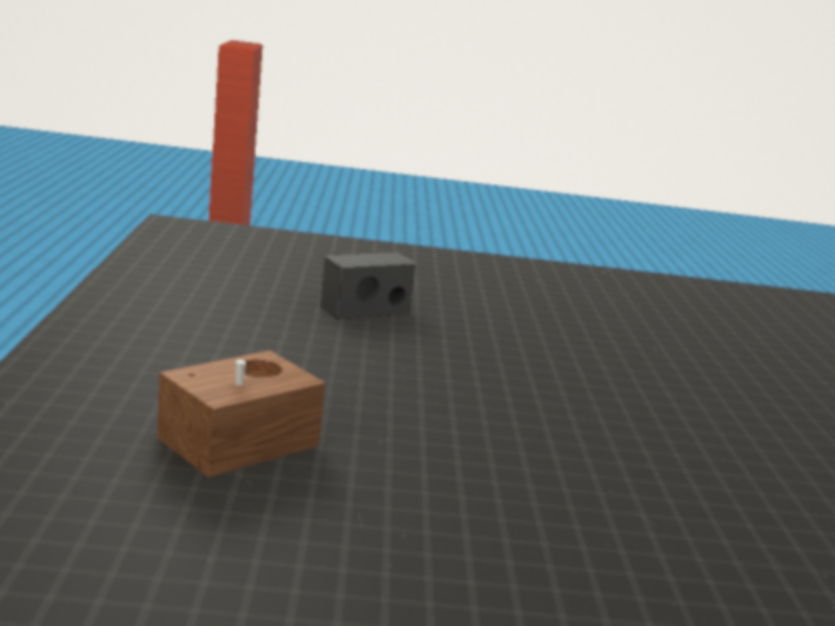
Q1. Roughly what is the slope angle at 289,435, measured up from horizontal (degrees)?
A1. 90 deg

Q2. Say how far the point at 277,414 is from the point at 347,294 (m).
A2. 0.252 meters

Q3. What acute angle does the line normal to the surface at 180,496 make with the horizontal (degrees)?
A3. 90 deg

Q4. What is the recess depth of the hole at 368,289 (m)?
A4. 0.010 meters

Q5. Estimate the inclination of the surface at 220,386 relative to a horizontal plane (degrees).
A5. 0 deg

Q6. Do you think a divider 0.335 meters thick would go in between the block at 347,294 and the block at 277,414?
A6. no

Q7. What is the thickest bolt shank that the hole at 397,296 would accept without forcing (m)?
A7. 0.017 meters

